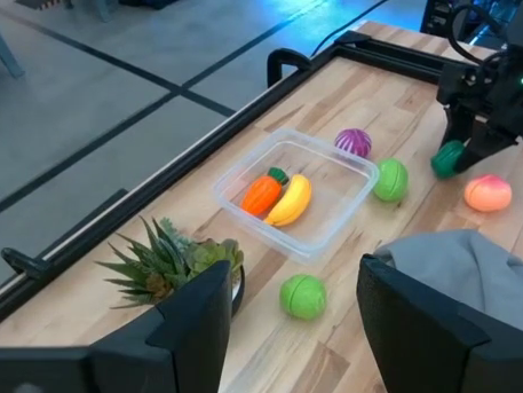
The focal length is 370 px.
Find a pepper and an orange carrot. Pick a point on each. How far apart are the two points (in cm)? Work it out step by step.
Pepper: at (448, 159), depth ≈ 52.6 cm
Orange carrot: at (262, 191), depth ≈ 51.0 cm
Gap in the image plane ≈ 26.9 cm
Depth gap = 52.6 - 51.0 = 1.6 cm
Distance = sqrt(gap in the image plane^2 + depth gap^2) = sqrt(26.9^2 + 1.6^2) = 26.9 cm
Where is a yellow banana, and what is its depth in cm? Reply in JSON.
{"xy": [290, 199], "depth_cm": 50.3}
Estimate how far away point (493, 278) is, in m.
0.369
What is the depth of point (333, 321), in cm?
42.2
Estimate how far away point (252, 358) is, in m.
0.401
